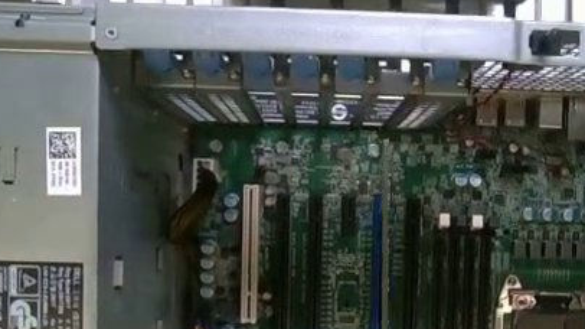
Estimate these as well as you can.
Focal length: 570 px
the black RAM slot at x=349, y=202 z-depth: 14.1 inches
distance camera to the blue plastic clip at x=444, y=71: 9.0 inches
